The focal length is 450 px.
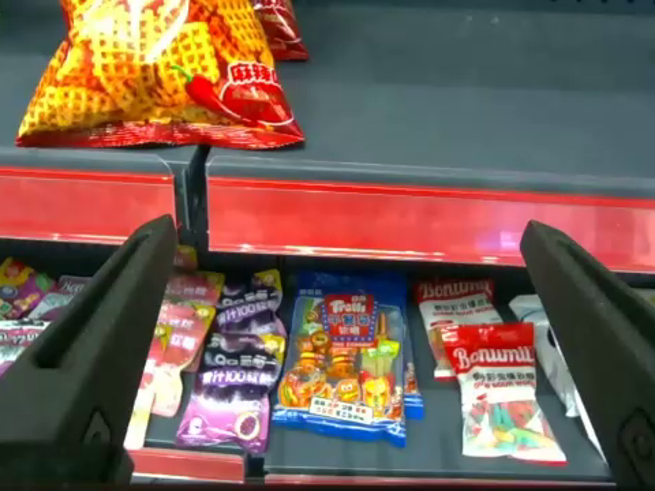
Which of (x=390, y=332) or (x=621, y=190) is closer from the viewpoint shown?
(x=621, y=190)

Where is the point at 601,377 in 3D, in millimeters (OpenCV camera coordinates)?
(56, 27, 92)

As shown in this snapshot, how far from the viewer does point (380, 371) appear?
1.634ft

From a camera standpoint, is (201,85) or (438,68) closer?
(201,85)

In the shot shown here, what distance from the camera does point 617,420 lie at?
0.285ft

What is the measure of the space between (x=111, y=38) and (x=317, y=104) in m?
0.111

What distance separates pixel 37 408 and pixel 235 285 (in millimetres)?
533

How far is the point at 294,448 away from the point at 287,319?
154 millimetres

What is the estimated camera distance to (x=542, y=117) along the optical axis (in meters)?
0.258

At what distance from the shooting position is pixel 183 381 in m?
0.504

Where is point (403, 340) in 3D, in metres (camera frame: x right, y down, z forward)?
(0.088, 0.113, 0.531)

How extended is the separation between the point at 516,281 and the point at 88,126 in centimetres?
55.6

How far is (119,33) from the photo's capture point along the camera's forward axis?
0.192 metres

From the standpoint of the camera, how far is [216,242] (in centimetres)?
21.4

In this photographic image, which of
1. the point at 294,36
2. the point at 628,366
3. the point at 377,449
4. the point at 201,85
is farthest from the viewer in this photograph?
the point at 377,449

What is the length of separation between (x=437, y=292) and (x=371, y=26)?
35.1 centimetres

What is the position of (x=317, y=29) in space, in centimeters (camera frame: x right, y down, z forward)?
(-0.8, -16.5, 34.7)

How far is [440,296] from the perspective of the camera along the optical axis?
589 mm

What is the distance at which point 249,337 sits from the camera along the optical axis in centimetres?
53.8

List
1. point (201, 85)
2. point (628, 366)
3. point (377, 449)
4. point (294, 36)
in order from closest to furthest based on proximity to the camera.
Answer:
point (628, 366) < point (201, 85) < point (294, 36) < point (377, 449)

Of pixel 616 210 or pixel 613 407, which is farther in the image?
pixel 616 210

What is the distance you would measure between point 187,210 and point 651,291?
0.652 meters

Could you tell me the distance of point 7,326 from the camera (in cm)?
52.8
